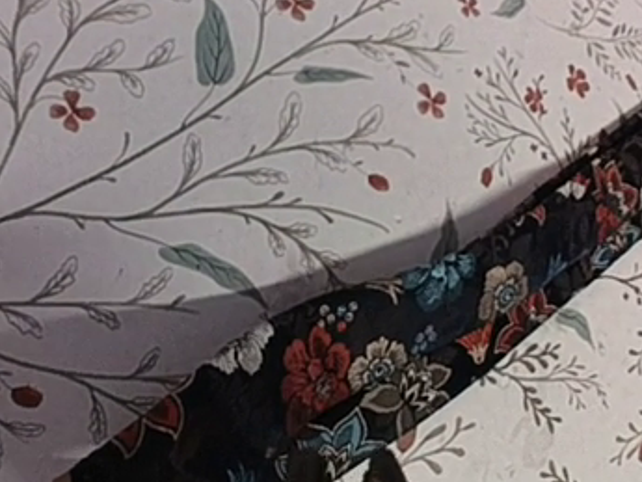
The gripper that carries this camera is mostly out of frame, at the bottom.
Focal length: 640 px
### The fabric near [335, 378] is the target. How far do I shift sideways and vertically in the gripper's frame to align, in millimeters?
3 mm left / 46 mm down

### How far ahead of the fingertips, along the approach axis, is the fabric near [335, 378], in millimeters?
66 mm

